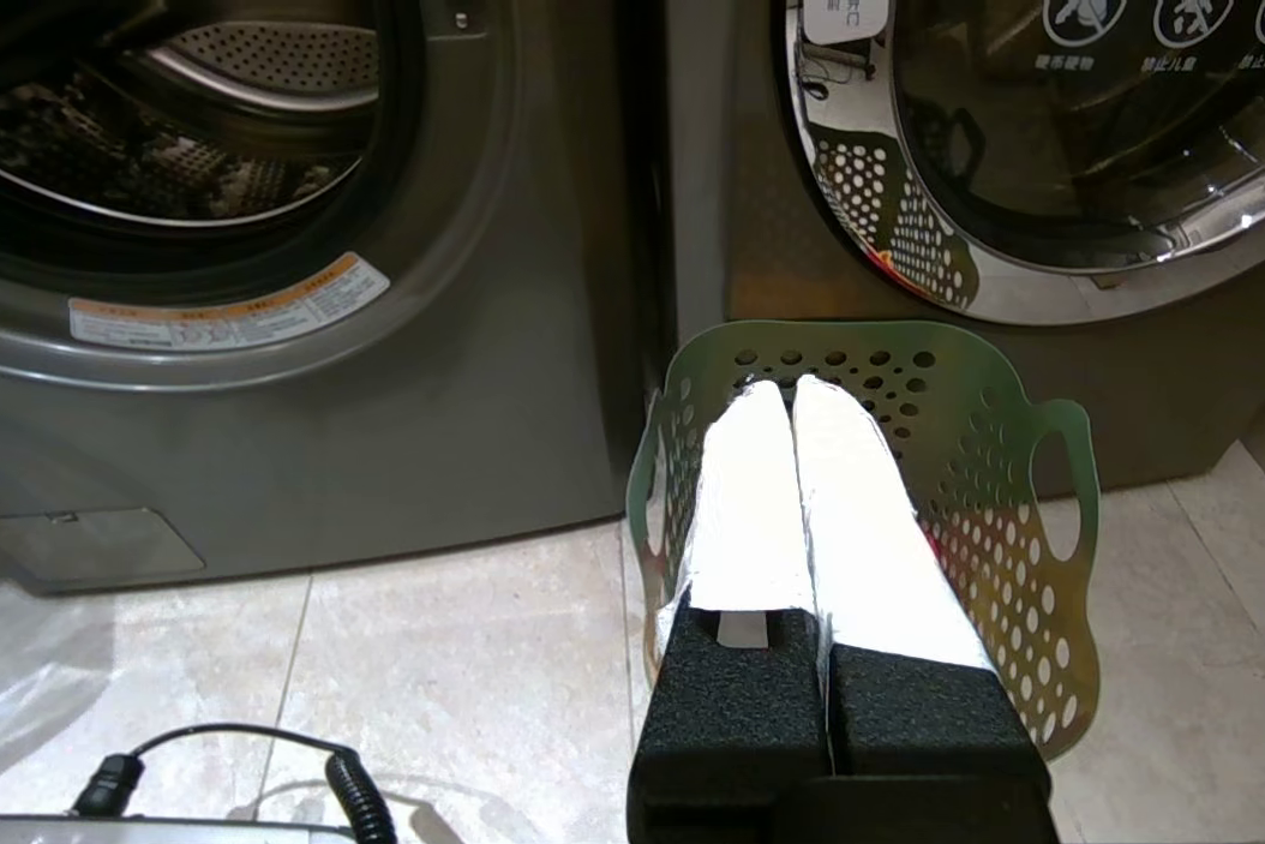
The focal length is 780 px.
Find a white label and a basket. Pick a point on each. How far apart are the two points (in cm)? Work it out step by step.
White label: pixel (324, 298), depth: about 64.1 cm
Basket: pixel (933, 379), depth: about 70.4 cm
Offset across the image: about 52.5 cm
Depth offset = 70.4 - 64.1 = 6.3 cm
Total distance = sqrt(offset across the image^2 + depth offset^2) = sqrt(52.5^2 + 6.3^2) = 52.9 cm
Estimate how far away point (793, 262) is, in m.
0.626
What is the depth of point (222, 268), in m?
0.619
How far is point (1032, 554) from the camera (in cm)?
57.6
